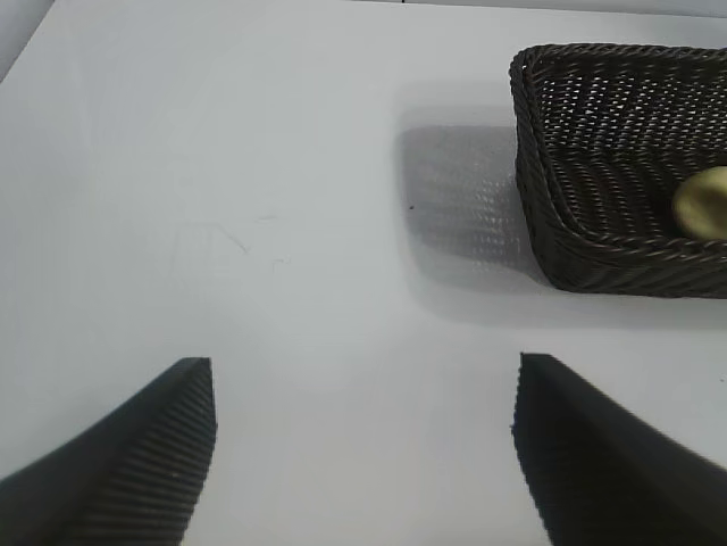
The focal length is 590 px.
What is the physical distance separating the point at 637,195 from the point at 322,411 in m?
0.306

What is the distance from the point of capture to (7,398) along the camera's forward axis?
0.353 meters

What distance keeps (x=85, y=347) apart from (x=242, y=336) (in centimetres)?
9.8

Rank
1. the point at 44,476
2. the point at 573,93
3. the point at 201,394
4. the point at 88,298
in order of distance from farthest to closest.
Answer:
the point at 573,93, the point at 88,298, the point at 201,394, the point at 44,476

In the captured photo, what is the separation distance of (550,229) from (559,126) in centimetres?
17.5

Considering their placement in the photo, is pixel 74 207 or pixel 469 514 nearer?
pixel 469 514

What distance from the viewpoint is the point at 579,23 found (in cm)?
66.1

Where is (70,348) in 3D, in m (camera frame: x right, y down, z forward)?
(-0.191, 0.057, 0.376)

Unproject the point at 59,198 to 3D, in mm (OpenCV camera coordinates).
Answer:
(-239, -46, 455)

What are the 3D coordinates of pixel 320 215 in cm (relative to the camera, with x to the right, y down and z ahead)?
(-3.9, -3.4, 46.2)

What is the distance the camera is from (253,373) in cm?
37.5

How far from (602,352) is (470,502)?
14.2 cm

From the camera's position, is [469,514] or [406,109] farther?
[406,109]

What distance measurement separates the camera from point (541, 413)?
0.365 ft

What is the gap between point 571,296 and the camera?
429 millimetres

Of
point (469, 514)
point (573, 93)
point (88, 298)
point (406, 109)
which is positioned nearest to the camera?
point (469, 514)

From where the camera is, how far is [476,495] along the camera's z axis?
338 millimetres

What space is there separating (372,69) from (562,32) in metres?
0.227

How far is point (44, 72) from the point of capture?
54.8cm

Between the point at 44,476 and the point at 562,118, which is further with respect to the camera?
the point at 562,118

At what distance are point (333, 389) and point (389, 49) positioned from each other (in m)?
0.383

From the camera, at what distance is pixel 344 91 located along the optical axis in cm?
56.2

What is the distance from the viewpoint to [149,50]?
579mm
